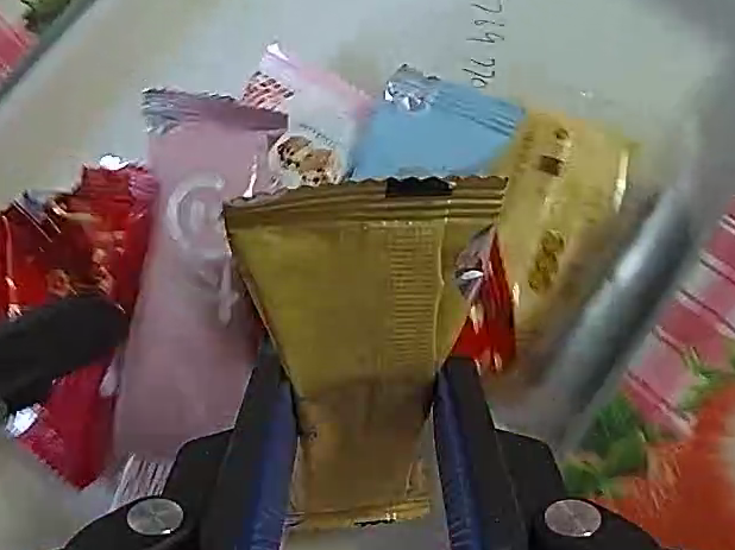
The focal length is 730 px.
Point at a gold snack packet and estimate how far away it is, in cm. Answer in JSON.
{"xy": [359, 276], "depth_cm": 11.5}
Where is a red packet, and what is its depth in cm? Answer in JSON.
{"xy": [69, 242], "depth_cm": 16.5}
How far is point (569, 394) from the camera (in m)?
0.174
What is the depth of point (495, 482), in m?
0.084
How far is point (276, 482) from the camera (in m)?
0.092
